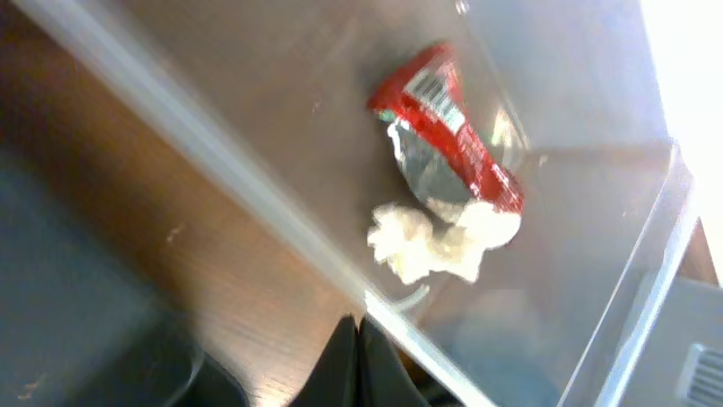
[request] I want to know how far the point at (x=139, y=31) is from the camera. A rough figure will do.
[reply] 129 mm
[request] distance camera the point at (x=238, y=293)
A rough figure will do.
[reply] 160 mm
[request] distance camera the point at (x=678, y=318)
A rough figure will do.
[reply] 381 mm
[request] how far the point at (x=139, y=31) from the point at (x=200, y=275)
A rough figure will do.
[reply] 94 mm
[request] What's the camera depth reading for the point at (x=147, y=32)? A rough figure will do.
[reply] 130 mm
[request] In this picture, how far from the camera is the point at (x=106, y=149)? A rough figure will do.
[reply] 128 mm
[request] From the camera, how far is the point at (x=200, y=275)? A rough figure will do.
[reply] 151 mm
[request] For this image, determine the depth of the point at (x=111, y=101). A rough figure will do.
[reply] 127 mm
